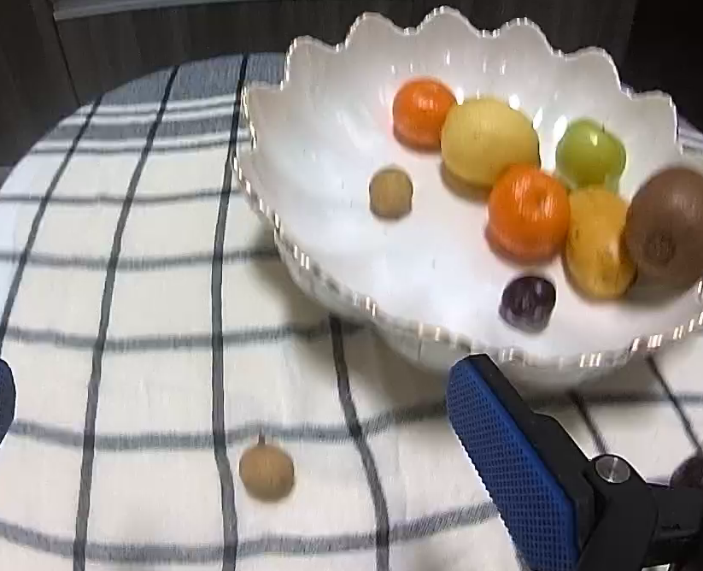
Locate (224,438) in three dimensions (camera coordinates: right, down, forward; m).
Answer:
(-0.054, 0.070, 0.224)

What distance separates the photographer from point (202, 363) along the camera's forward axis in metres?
0.247

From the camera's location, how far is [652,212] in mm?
219

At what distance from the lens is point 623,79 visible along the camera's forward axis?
81.7 cm

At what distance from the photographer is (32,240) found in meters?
0.284

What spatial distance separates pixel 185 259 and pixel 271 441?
0.119 meters

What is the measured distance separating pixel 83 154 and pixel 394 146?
225 mm

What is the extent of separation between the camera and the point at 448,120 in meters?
0.302

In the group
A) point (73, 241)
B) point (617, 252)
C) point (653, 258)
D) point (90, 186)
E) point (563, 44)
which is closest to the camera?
point (653, 258)

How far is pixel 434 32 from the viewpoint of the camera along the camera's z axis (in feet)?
1.156

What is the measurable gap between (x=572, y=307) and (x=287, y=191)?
0.557ft

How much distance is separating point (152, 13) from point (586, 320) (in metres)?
0.759

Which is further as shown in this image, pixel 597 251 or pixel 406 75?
pixel 406 75

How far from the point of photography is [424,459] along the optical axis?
226 millimetres

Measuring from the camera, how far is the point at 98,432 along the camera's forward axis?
217 millimetres

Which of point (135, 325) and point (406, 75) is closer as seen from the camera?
point (135, 325)

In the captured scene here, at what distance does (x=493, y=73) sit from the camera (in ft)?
1.174

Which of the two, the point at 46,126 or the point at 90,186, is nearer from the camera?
the point at 90,186

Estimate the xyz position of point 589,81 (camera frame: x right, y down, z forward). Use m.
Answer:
(0.180, -0.136, 0.333)

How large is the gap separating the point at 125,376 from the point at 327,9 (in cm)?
68.9

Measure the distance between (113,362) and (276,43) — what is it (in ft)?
2.231

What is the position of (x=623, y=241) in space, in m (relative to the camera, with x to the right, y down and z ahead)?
(0.146, -0.017, 0.251)

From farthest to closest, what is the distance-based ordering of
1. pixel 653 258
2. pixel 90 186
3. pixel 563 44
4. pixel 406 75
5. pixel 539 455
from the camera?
pixel 563 44 > pixel 406 75 > pixel 90 186 > pixel 653 258 > pixel 539 455
